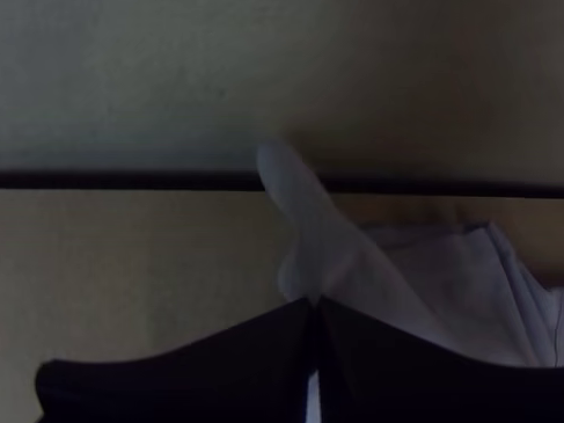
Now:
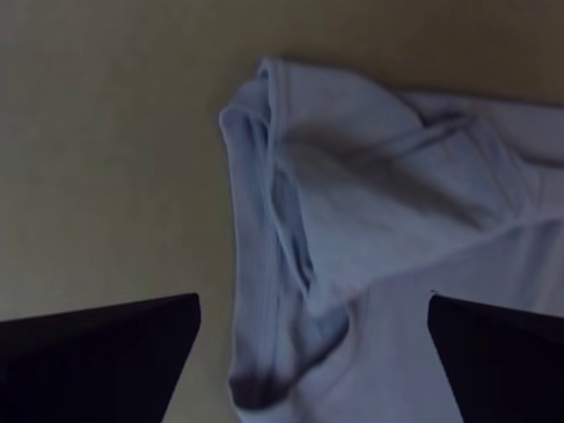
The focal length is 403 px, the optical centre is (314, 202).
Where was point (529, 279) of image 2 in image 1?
out of view
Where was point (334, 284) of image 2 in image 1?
out of view
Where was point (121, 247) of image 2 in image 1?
out of view
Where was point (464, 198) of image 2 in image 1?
out of view
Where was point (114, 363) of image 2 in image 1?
on the gripper
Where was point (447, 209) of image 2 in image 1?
out of view
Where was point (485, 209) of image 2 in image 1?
out of view
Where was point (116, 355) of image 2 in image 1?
on the gripper
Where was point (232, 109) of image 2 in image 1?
out of view
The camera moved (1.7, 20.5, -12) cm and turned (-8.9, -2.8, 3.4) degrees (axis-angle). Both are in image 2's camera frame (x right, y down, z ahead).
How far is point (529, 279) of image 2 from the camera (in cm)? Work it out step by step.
Same point in image 1: out of view, so can't triangulate
Depth by eye ≈ 27.7 cm
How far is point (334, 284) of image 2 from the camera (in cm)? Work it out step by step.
Same point in image 1: out of view, so can't triangulate
Depth by eye ≈ 22.7 cm
